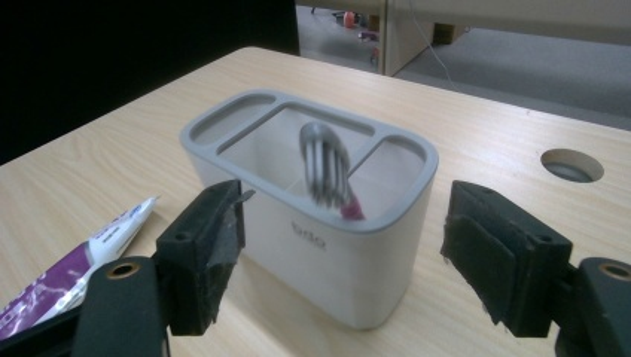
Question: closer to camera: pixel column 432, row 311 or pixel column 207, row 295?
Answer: pixel column 207, row 295

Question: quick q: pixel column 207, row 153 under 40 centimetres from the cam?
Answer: yes

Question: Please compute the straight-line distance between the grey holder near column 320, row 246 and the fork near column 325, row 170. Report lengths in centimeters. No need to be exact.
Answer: 8 centimetres

